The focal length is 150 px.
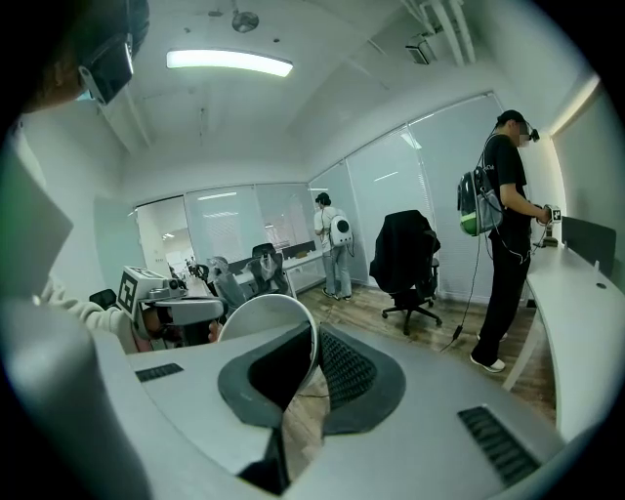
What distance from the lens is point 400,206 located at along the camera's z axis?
173.9 cm

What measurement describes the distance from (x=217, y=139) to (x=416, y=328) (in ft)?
12.856

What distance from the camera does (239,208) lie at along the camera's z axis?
227.1cm

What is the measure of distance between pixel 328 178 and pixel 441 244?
209.1 cm

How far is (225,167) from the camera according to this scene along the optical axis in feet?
6.755

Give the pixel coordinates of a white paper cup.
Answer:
(268, 314)

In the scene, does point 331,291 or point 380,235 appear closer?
point 380,235

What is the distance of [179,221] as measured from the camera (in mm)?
1781

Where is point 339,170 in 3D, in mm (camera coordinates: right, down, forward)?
(418, -1354, 2306)

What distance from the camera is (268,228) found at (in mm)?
2558

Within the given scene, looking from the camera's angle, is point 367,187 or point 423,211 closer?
point 423,211

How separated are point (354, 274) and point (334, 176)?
185.3cm

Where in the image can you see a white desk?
[586, 323]

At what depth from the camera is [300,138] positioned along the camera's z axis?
2720 millimetres

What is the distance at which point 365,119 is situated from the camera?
1.633 meters

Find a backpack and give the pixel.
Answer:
(479,204)

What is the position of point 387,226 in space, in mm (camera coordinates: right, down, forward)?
(607, -199, 1150)

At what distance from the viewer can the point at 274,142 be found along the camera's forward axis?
2.497m

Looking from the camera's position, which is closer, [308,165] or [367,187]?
[367,187]

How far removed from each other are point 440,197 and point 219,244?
3.101 meters
